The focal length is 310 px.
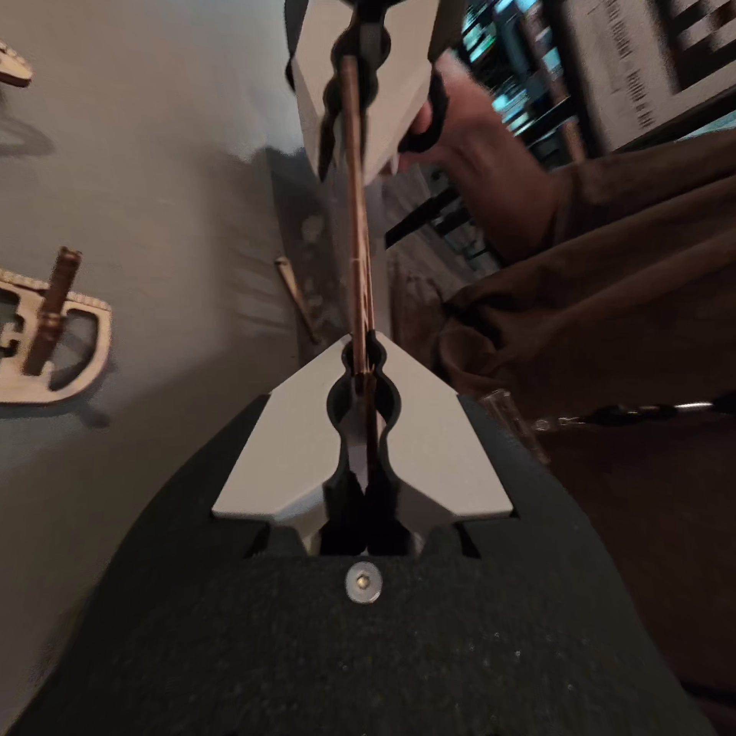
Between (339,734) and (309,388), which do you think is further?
(309,388)

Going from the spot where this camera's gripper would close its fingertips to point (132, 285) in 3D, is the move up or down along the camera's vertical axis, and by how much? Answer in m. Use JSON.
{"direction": "up", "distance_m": 0.018}

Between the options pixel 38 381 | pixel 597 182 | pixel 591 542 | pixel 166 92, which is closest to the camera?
pixel 591 542

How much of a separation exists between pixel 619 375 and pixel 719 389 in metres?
0.051

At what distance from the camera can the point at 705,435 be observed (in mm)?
198

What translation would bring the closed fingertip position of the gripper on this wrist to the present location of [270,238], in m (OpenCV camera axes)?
(-0.057, -0.062, 0.029)

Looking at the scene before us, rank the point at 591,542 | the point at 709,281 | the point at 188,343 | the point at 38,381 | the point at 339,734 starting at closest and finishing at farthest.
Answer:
the point at 339,734
the point at 591,542
the point at 38,381
the point at 188,343
the point at 709,281

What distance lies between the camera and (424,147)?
19.9 centimetres

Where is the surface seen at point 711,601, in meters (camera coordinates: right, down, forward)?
(0.197, 0.134, 0.177)

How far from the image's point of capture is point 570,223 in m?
0.332

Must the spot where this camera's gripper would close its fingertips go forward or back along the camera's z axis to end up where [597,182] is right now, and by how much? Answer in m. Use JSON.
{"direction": "forward", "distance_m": 0.164}

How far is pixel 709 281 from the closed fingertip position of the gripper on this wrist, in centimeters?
25.0

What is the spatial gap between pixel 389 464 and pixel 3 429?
10.9 centimetres

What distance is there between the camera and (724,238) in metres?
0.210

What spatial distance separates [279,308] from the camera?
17.2 cm

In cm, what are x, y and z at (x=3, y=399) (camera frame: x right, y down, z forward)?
(-9.7, 0.8, 8.2)

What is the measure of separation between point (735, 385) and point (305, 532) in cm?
27.5

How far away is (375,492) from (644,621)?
0.197 m

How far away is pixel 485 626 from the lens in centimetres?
4.5

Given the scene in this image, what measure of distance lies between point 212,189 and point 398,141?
98 mm

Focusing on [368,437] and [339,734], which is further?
[368,437]

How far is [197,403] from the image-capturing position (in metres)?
0.127

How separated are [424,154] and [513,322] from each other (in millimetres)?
176

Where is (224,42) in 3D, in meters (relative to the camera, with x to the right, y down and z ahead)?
(-0.093, -0.212, 0.201)

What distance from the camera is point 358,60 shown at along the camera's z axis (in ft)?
0.558

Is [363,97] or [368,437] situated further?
[363,97]

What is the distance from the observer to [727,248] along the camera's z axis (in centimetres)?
20.6
